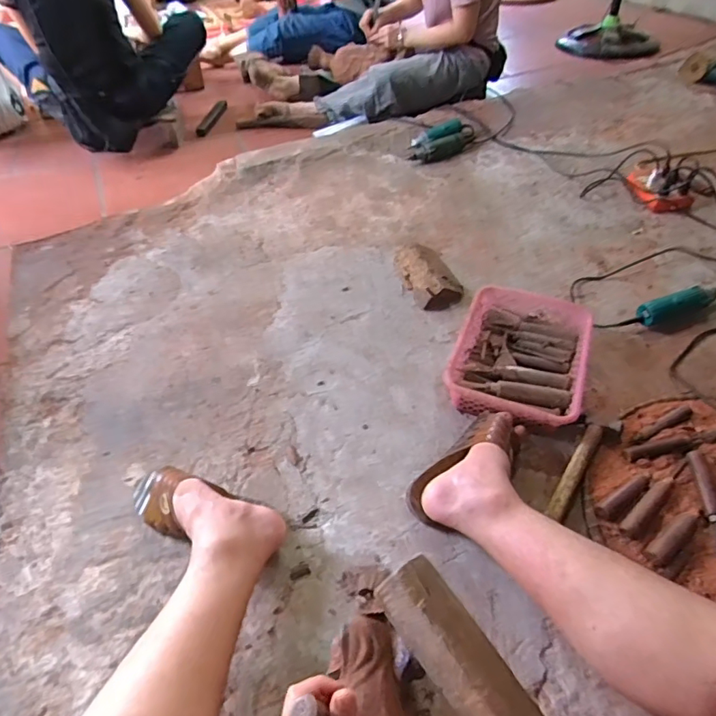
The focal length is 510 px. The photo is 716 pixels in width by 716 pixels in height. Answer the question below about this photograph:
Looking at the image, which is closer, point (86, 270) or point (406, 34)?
point (86, 270)

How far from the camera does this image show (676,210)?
1.200 metres

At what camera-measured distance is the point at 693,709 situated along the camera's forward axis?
51.5 cm

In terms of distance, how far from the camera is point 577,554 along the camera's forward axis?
621 mm

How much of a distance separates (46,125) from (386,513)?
1.927 m

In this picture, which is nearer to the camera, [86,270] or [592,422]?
[592,422]

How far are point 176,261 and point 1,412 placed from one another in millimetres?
496

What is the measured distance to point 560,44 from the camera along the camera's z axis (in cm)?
200.2

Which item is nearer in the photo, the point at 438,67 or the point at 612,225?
the point at 612,225

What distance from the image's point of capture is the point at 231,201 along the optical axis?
139.8 centimetres

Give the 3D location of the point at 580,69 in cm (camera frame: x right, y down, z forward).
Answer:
(67.2, -87.2, 155.0)

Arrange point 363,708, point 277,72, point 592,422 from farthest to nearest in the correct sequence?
point 277,72 > point 592,422 > point 363,708

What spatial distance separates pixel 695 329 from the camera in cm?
106.1

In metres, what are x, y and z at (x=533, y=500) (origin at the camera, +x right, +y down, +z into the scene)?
(0.281, 0.228, 0.820)

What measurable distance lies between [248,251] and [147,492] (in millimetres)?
674

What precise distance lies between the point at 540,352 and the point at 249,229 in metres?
0.799

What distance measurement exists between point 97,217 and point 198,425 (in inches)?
34.47

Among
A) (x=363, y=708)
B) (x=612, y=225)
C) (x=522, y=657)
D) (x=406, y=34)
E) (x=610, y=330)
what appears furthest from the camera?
(x=406, y=34)

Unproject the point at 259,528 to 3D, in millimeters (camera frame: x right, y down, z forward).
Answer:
(-136, 235, 709)

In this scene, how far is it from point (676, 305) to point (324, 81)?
1.440 m

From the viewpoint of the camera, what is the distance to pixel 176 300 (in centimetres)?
117.5

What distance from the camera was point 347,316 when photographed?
1.101 m

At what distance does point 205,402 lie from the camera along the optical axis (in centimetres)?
96.8
